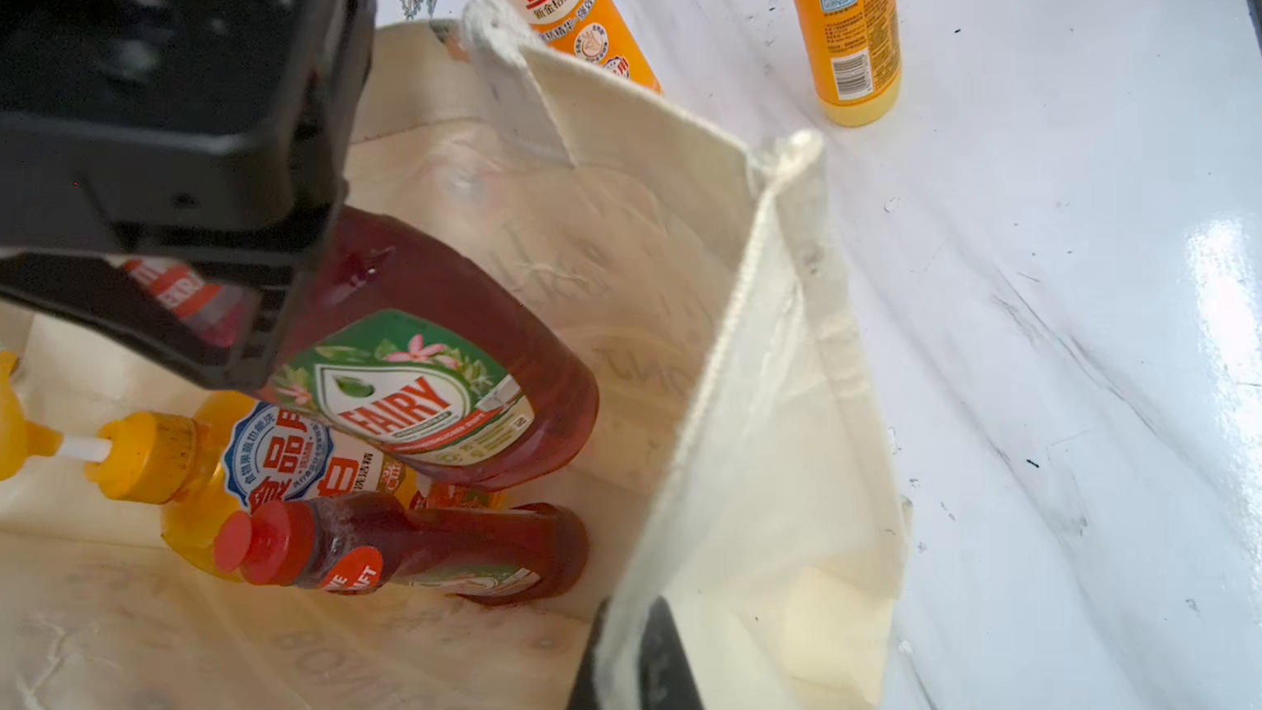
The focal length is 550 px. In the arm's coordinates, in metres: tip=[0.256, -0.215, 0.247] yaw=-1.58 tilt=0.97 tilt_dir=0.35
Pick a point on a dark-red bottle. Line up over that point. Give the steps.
Dark-red bottle: at (346, 545)
Spot straight below the gripper: (848, 594)
Gap right in the image ≈ -0.169 m
Gap up in the image ≈ 0.019 m
Image right, in the arm's axes = (cos(yaw), sin(yaw)) = (cos(-1.58), sin(-1.58)) = (-0.009, -1.000)
Image up, in the arm's axes = (-sin(yaw), cos(yaw)) = (1.000, -0.009)
Move = gap right · image right + gap up · image up = -0.169 · (-0.009, -1.000) + 0.019 · (1.000, -0.009) = (0.021, 0.169) m
New position = tip + move = (0.256, -0.215) + (0.021, 0.169) = (0.277, -0.046) m
Length of the move = √(0.021² + 0.169²) = 0.170 m
Lined up before the move (within 0.02 m)? 0.170 ≥ 0.02, so no
